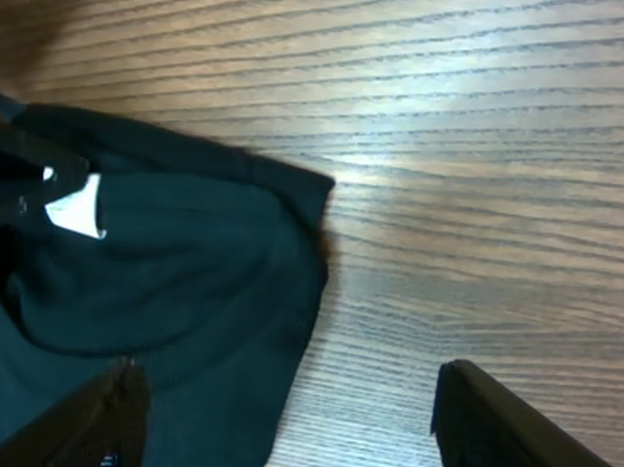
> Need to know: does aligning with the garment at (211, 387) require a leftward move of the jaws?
Yes
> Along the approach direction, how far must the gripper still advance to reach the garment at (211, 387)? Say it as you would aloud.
Fourteen centimetres
